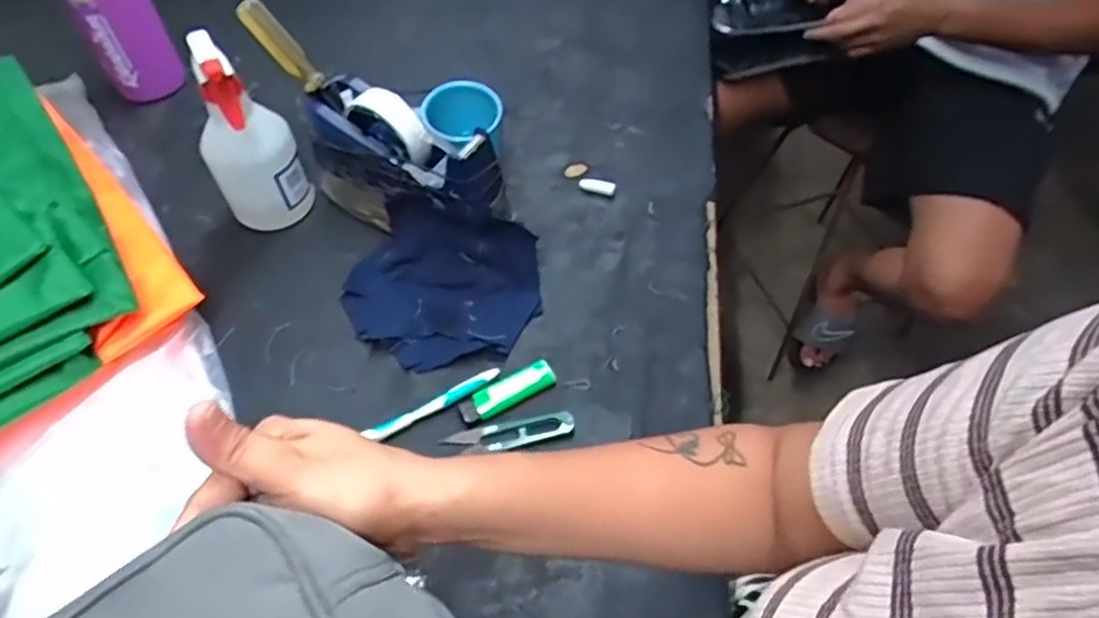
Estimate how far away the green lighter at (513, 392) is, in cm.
54.8
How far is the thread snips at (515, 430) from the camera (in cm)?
53.3
